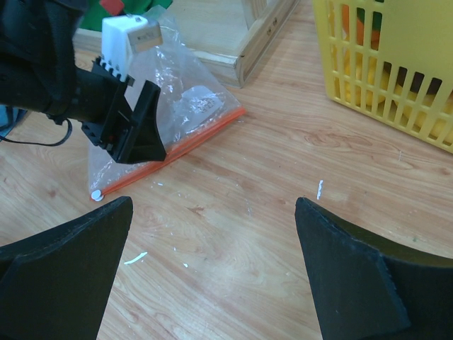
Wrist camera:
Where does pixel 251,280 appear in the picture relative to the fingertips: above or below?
Below

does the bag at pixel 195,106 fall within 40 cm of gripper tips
Yes

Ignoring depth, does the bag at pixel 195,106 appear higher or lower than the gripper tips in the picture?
Higher

